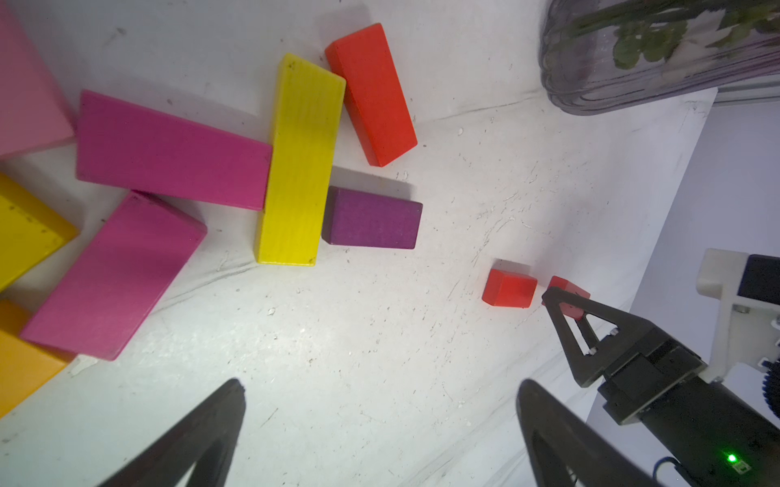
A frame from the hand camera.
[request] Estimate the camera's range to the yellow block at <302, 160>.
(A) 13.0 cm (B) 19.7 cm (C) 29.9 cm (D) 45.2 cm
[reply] A
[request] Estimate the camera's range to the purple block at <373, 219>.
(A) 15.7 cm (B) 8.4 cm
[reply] A
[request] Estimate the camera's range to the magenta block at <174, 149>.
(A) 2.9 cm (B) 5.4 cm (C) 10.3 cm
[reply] C
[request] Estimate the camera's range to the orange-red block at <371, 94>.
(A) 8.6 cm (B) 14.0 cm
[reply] B
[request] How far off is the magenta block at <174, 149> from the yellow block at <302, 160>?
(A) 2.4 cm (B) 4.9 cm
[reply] B
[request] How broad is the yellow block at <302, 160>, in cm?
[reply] 2.8 cm
